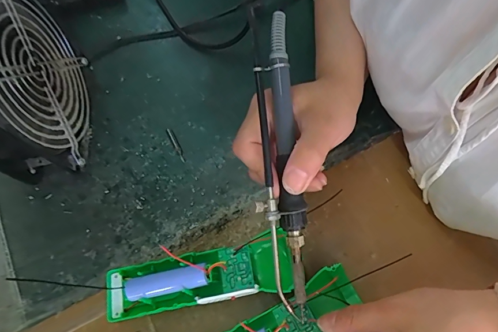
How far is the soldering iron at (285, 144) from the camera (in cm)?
23.9
